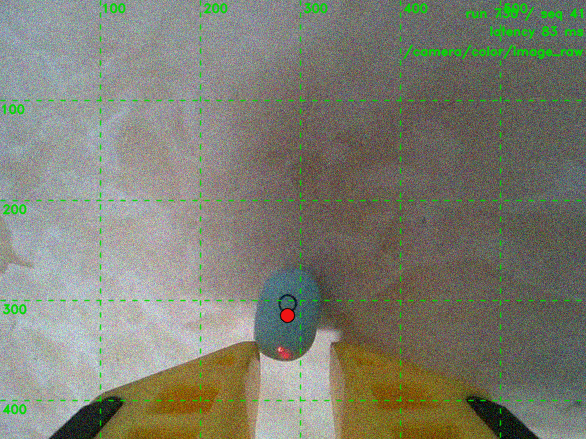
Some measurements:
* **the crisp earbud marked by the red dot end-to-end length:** 2 cm
